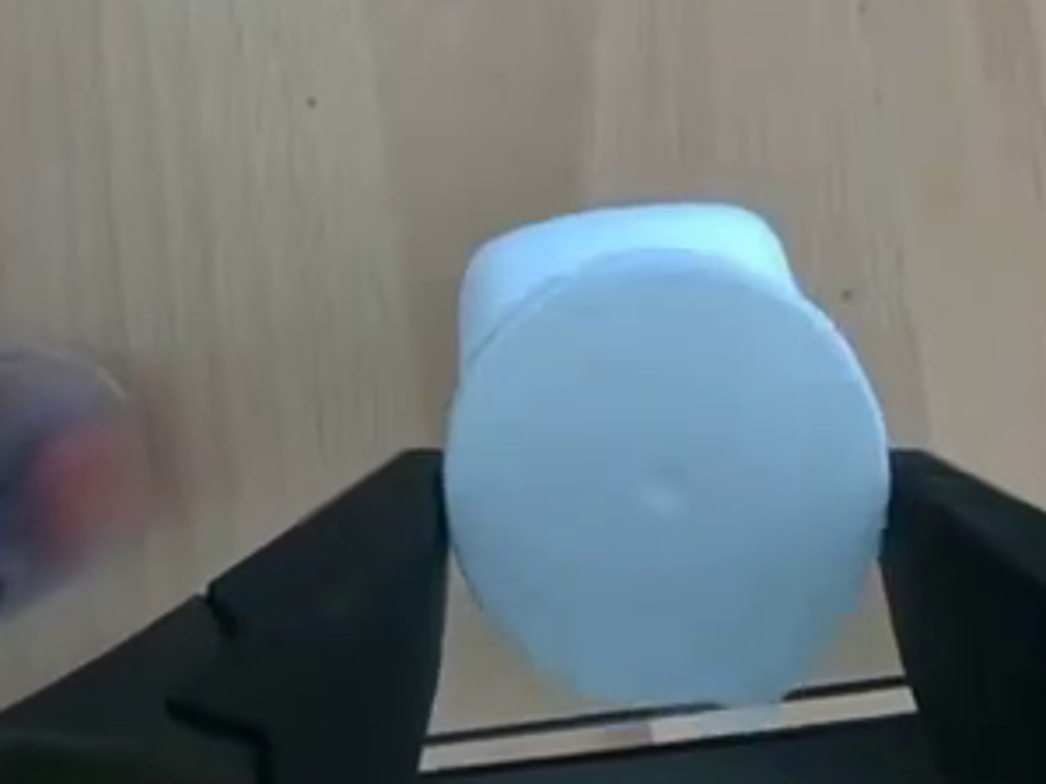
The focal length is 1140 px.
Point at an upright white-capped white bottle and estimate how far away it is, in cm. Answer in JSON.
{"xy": [662, 484], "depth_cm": 9.7}
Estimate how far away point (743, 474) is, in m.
0.098
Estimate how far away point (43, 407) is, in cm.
15.5
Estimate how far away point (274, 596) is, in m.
0.074
